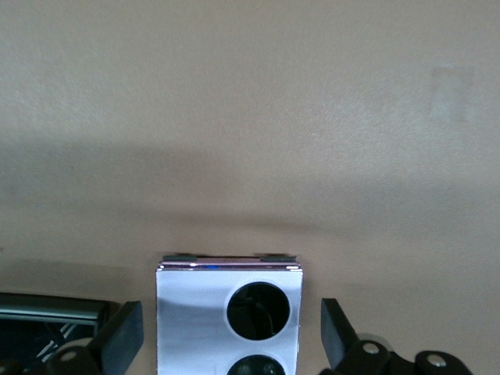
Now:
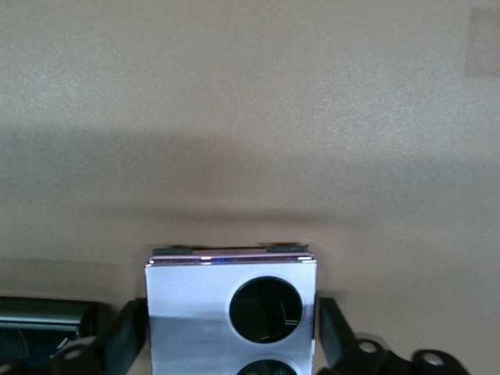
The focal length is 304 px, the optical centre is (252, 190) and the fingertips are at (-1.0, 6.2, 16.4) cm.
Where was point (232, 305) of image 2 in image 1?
[229, 306]
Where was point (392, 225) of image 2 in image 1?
[368, 241]
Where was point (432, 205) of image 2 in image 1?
[401, 225]
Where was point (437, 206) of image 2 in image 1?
[405, 226]
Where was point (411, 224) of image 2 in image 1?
[384, 241]
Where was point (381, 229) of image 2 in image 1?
[359, 244]
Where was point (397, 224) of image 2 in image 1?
[372, 241]
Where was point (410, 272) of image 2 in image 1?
[383, 282]
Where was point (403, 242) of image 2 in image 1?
[377, 256]
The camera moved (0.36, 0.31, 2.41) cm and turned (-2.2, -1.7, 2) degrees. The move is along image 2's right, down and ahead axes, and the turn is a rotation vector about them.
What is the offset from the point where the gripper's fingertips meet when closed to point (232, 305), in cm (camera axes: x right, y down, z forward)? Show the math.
In image 1: (229, 306)
Lens distortion: small
Corrected for the turn = (229, 306) rotated by (2.2, 1.7, -2) degrees = (242, 293)
Parallax in y = 293 - 305 = -12 px
Pixels from centre = 293 - 190 = 103 px
Depth = (focal length * move down - pixels from centre * move ahead) / parallax = (304 * 0.31 - 103 * 2.41) / (-12) = (94.24 - 248.23) / (-12) = -153.99 / (-12) = 12.8 cm
Right of the camera = (x - centre x) * depth / focal length = (232 - 252) * 12.8 / 304 = -0.8 cm
Down from the camera = (y - centre y) * depth / focal length = (305 - 190) * 12.8 / 304 = 4.8 cm
Offset = (right, down, depth) - fingertips = (-0.8, 4.8, 12.8) - (-1.0, 6.2, 16.4) = (0.2, -1.4, -3.6) cm
Between the fingers? maybe
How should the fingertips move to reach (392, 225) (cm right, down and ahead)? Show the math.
In image 1: (368, 241)
Lens distortion: small
Corrected for the turn = (368, 241) rotated by (2.2, 1.7, -2) degrees = (379, 225)
Parallax in x = 379 - 392 = -13 px
Pixels from centre = 379 - 252 = 127 px
Depth = (focal length * move right - pixels from centre * move ahead) / parallax = (304 * 0.36 - 127 * 2.41) / (-13) = (109.44 - 306.07) / (-13) = -196.63 / (-13) = 15.1 cm
Right of the camera = (x - centre x) * depth / focal length = (392 - 252) * 15.1 / 304 = 7.0 cm
Down from the camera = (y - centre y) * depth / focal length = (225 - 190) * 15.1 / 304 = 1.7 cm
Offset = (right, down, depth) - fingertips = (7.0, 1.7, 15.1) - (-1.0, 6.2, 16.4) = (8.0, -4.5, -1.3) cm
Between the fingers? no
